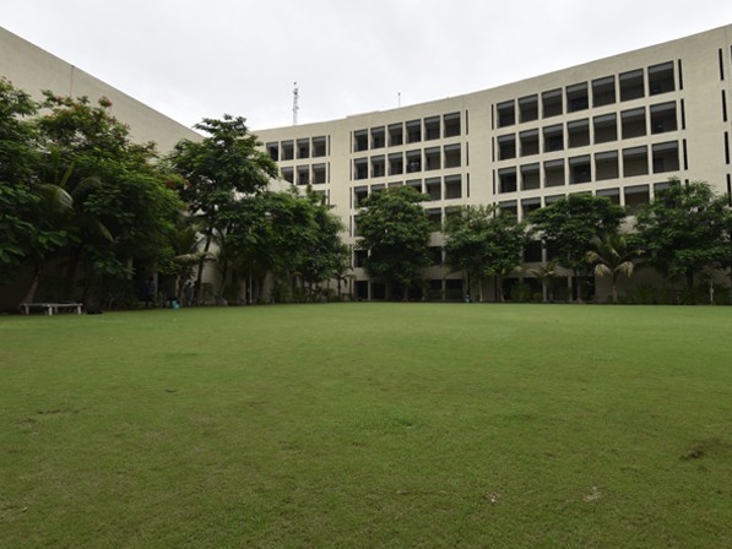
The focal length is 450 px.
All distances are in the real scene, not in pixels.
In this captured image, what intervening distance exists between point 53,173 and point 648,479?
17.4m

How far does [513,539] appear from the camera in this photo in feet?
5.86

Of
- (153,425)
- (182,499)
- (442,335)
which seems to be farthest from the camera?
(442,335)

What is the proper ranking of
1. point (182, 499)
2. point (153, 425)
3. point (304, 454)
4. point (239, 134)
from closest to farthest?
point (182, 499)
point (304, 454)
point (153, 425)
point (239, 134)

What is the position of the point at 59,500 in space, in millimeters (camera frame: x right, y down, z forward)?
(-1427, 1052, 2078)

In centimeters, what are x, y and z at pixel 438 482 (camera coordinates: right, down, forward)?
(37, 105, 228)

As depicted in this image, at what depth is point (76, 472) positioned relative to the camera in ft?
7.81

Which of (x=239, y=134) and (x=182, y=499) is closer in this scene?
(x=182, y=499)

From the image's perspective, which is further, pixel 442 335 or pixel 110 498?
pixel 442 335

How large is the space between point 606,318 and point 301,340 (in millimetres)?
9919

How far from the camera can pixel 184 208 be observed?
20214mm

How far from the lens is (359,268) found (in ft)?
127

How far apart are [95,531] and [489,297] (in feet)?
109

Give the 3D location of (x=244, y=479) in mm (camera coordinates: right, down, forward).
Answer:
(-625, 1055, 2303)

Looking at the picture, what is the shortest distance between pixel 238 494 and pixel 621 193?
109 feet

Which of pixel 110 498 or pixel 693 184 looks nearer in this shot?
pixel 110 498

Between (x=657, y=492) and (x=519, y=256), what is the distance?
97.1ft

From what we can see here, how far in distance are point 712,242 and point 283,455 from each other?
1118 inches

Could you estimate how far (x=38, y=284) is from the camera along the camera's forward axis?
53.2 ft

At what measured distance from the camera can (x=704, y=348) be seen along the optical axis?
663 centimetres

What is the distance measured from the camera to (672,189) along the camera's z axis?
82.2ft

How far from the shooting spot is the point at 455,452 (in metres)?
2.65

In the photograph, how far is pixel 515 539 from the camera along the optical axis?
5.86 feet
